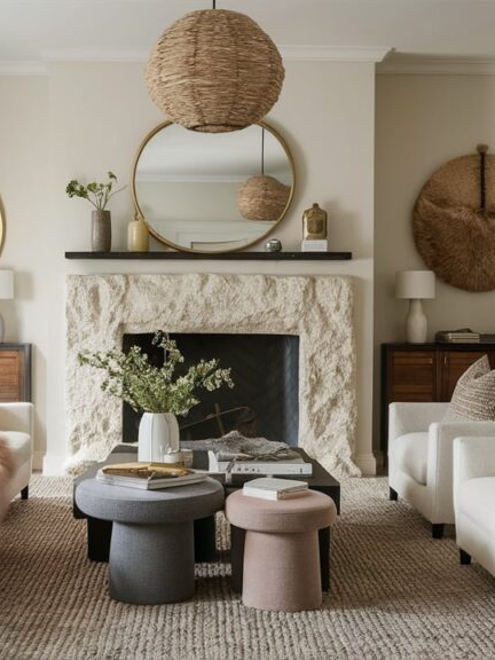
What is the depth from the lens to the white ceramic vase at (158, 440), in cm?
372.3
